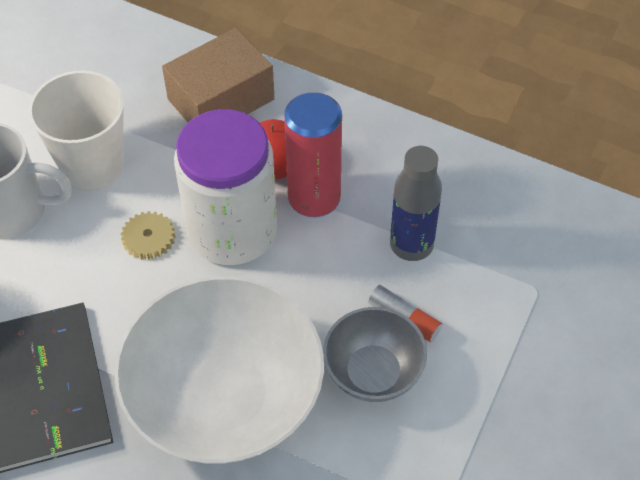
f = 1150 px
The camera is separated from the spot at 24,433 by 100.2 cm.
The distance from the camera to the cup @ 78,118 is 116.7 cm.
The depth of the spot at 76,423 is 100.7 cm.
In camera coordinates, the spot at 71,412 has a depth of 101.3 cm.
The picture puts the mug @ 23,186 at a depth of 109.0 cm.
